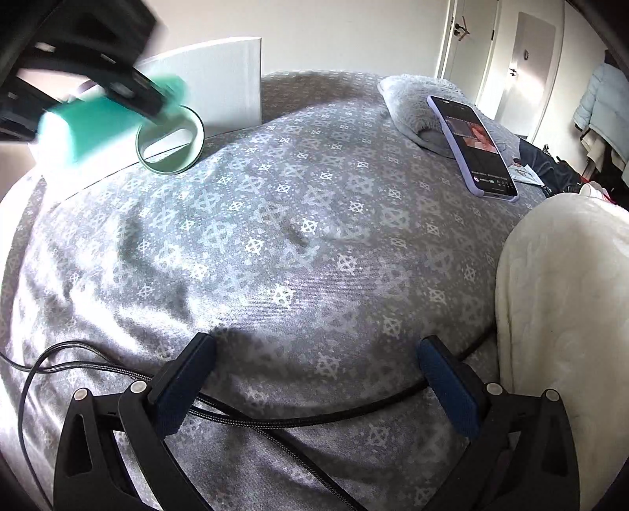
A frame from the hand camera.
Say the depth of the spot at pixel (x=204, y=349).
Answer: 0.095m
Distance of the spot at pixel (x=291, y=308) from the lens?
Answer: 0.127m
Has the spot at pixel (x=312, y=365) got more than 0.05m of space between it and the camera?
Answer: Yes
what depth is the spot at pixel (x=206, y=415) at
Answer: 0.092m
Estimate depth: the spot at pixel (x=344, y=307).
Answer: 0.128m
